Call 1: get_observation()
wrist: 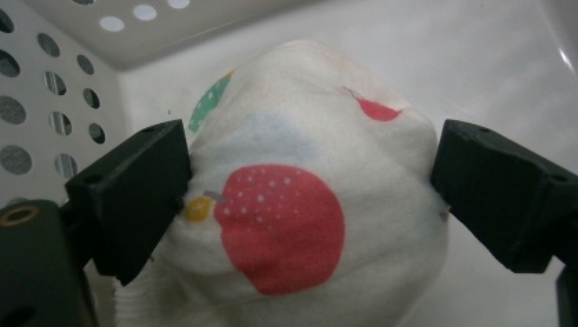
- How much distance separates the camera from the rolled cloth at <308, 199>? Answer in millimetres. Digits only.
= 75
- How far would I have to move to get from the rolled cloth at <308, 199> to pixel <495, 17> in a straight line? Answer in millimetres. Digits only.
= 121
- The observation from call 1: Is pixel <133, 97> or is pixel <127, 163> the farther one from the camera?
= pixel <133, 97>
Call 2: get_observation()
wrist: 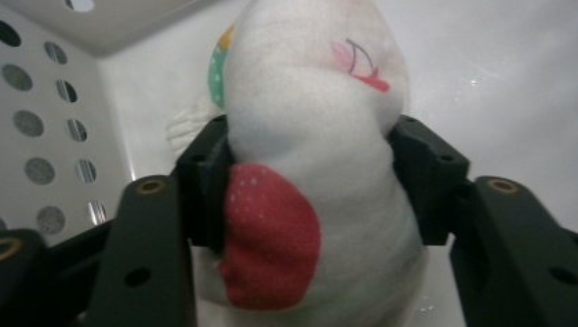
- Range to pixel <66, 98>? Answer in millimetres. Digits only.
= 106
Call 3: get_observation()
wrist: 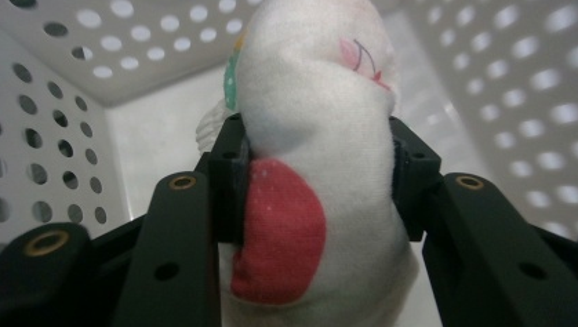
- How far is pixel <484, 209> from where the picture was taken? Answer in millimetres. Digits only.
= 68
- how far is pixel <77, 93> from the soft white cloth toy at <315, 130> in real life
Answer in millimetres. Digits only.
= 141
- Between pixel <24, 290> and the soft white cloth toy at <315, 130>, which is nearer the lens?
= pixel <24, 290>
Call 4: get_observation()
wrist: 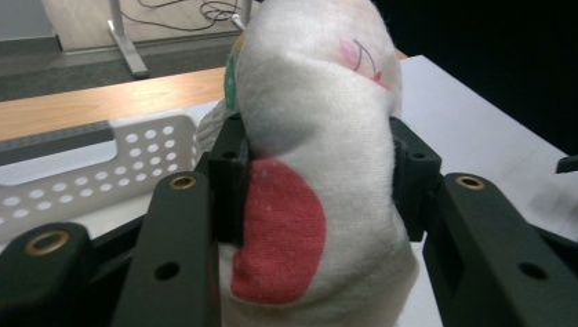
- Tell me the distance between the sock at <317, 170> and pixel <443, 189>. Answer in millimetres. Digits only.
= 33
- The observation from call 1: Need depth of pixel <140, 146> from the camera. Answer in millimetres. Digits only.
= 77
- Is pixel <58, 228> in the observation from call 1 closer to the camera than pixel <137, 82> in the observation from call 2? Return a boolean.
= true
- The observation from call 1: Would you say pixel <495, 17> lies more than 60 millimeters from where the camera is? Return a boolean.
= true
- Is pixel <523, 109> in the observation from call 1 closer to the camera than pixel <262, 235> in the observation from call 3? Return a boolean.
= false
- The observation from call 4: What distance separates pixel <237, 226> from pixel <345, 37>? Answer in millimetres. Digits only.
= 64
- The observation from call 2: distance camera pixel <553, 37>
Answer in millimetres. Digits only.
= 101
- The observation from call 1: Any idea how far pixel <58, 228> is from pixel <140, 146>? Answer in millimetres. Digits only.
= 26
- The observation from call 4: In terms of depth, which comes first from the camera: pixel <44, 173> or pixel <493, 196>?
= pixel <493, 196>
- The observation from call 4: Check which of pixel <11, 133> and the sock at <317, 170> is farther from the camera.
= pixel <11, 133>
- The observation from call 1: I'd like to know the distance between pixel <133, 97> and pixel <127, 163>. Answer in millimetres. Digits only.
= 86
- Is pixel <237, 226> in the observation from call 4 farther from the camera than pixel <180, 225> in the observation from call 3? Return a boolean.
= true
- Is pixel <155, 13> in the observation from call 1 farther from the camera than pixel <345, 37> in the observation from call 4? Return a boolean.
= true
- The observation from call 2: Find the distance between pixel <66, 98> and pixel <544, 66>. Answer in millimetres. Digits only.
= 166
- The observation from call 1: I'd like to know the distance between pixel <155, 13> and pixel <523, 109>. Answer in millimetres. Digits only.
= 156
